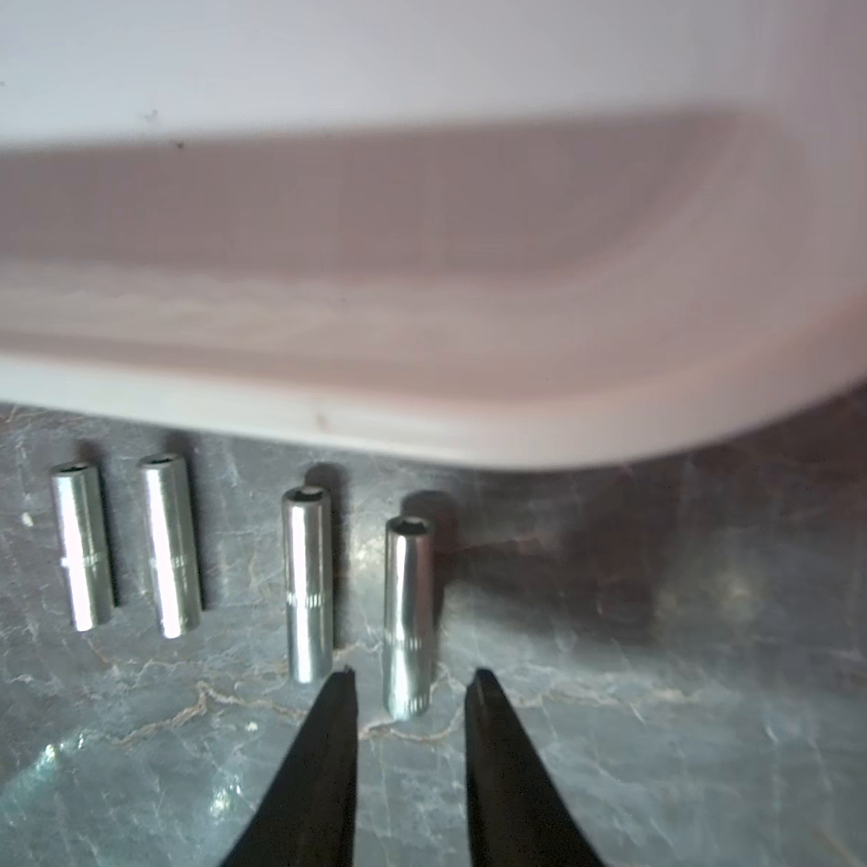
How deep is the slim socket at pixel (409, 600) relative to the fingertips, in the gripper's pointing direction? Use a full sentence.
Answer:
The forward offset of the slim socket at pixel (409, 600) from the gripper's fingertips along the gripper's axis is 0.025 metres.
